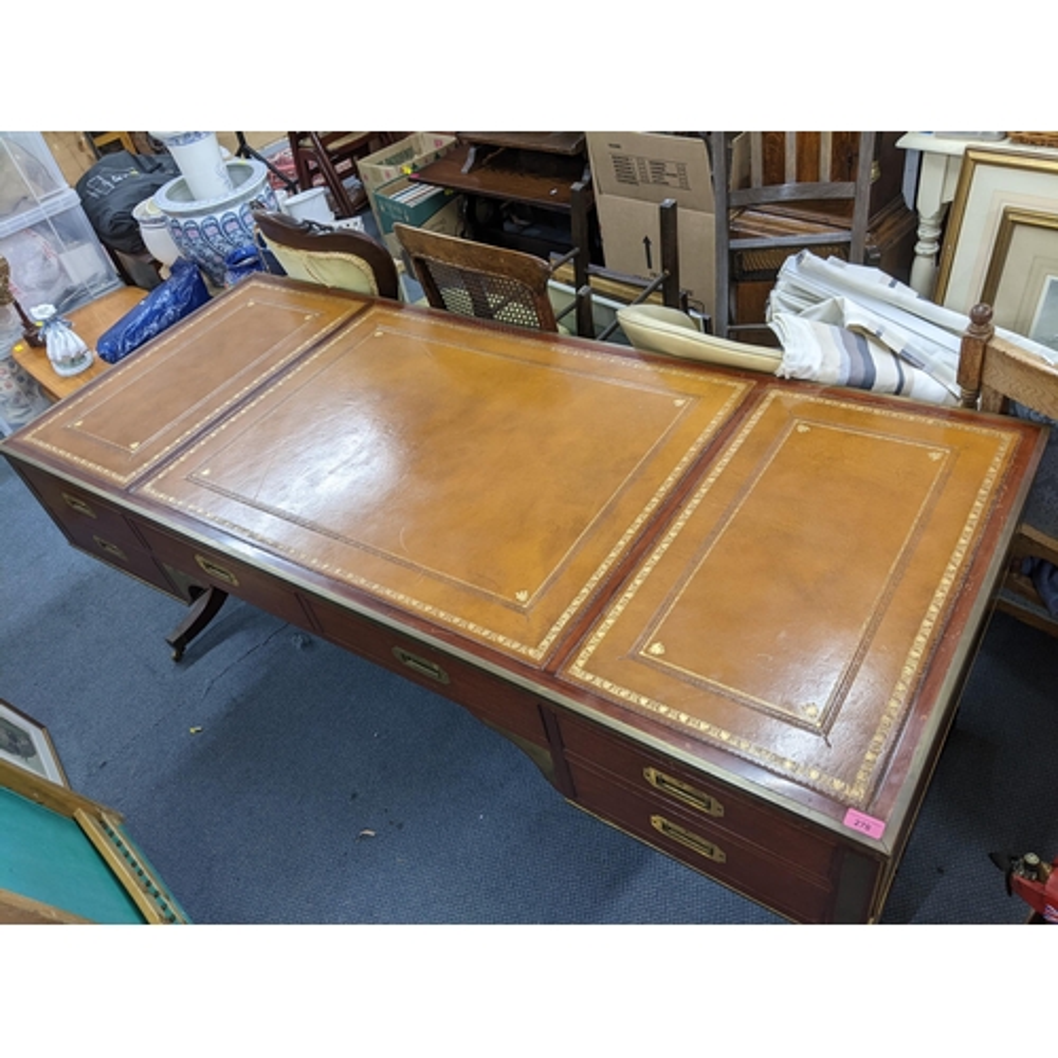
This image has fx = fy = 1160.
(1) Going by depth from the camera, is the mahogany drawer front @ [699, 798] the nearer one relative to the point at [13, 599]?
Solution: Yes
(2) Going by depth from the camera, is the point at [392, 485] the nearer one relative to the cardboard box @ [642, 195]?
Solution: Yes
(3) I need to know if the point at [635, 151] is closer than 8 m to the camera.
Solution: Yes
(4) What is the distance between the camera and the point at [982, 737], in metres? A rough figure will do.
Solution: 2.20 m
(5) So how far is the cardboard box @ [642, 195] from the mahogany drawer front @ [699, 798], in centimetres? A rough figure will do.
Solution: 195 cm
